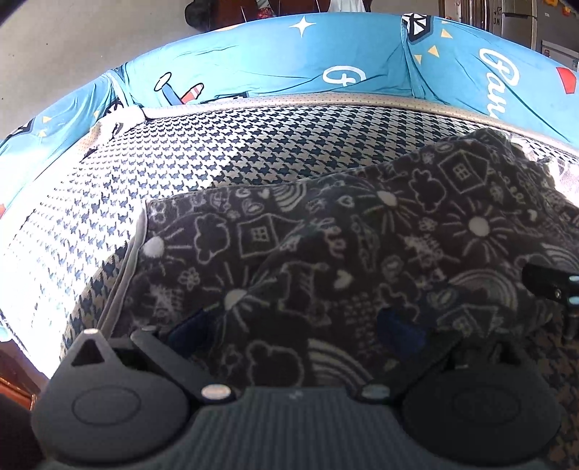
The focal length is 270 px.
How far off is the spot at pixel (160, 103) from whoever took this picture in cm?
Answer: 52.6
Of the spot at pixel (326, 61) and the spot at pixel (409, 344), which has the smaller depth?
Answer: spot at pixel (409, 344)
Need depth of the spot at pixel (346, 33) from the camera. [cm]
Answer: 35.0
Identify the one closer to the camera: the spot at pixel (258, 124) or the spot at pixel (273, 91).
Answer: spot at pixel (258, 124)
